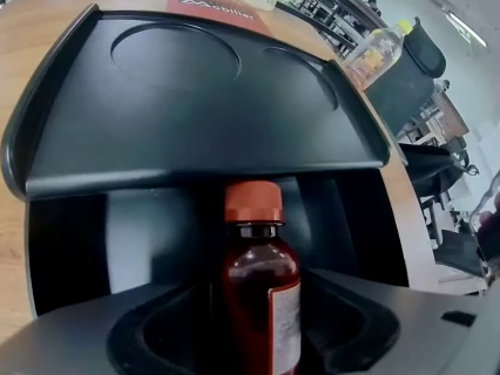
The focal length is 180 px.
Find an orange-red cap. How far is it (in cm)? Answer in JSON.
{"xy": [254, 202], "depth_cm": 7.8}
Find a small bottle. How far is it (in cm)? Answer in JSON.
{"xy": [261, 301], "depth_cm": 6.7}
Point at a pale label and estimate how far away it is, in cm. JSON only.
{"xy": [285, 331], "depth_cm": 6.6}
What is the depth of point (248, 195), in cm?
7.9
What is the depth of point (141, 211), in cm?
10.7
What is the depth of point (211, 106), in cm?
8.7
